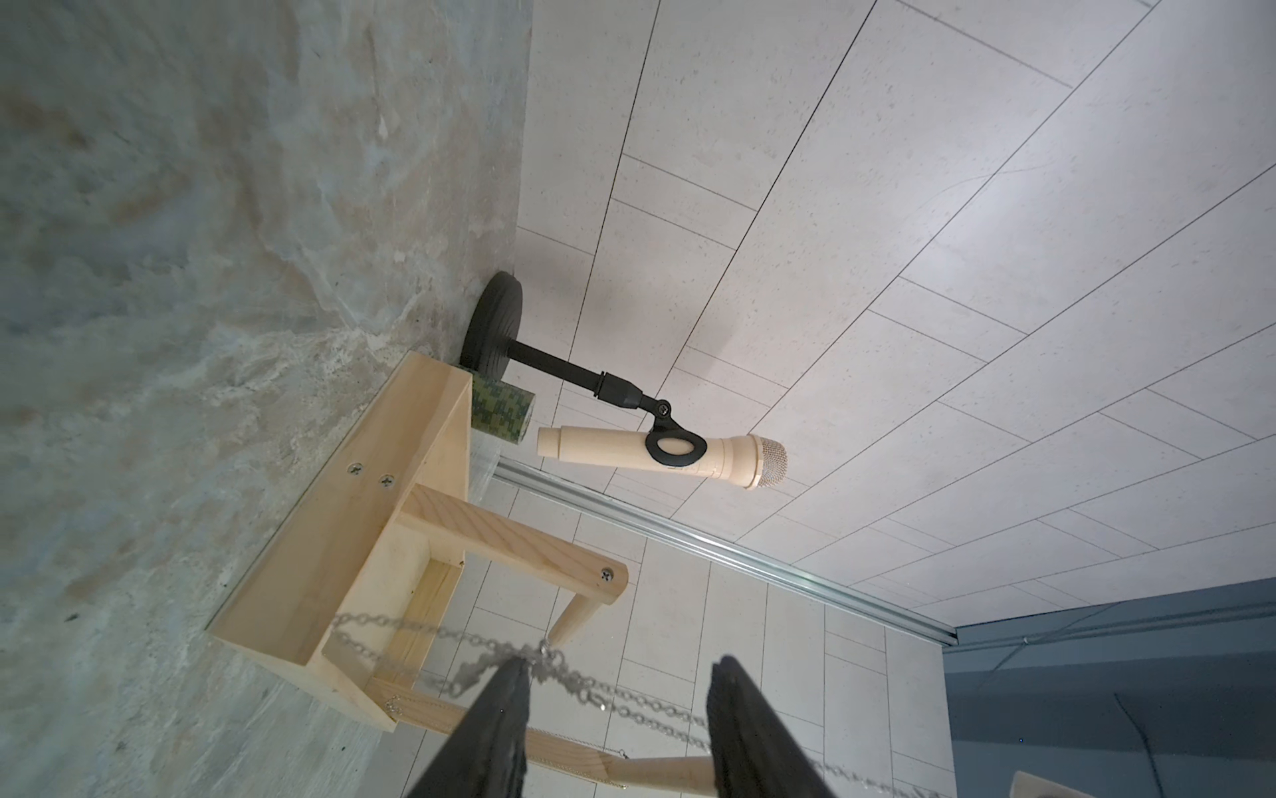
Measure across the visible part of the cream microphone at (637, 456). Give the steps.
Real span ≈ 22.5 cm
Edge pixels: (537, 452), (786, 463)
Span in pixels = √((786 − 537)² + (463 − 452)²) = 249 px
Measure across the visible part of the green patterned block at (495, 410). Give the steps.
Real span ≈ 3.6 cm
Edge pixels: (488, 433), (505, 383)
Span in pixels = √((505 − 488)² + (433 − 383)²) = 53 px
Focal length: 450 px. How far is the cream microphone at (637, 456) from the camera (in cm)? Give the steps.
Distance from the camera = focal length × real span / span in pixels = 450 × 22.5 / 249 = 40.7 cm
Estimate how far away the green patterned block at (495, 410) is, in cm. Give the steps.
Distance from the camera = focal length × real span / span in pixels = 450 × 3.6 / 53 = 30.6 cm
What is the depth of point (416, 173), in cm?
19.2
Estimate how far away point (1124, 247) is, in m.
0.330
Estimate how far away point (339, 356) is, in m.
0.184
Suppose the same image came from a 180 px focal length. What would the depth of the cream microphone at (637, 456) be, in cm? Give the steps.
Distance from the camera = focal length × real span / span in pixels = 180 × 22.5 / 249 = 16.3 cm
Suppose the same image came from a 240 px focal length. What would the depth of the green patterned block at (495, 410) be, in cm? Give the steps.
Distance from the camera = focal length × real span / span in pixels = 240 × 3.6 / 53 = 16.3 cm
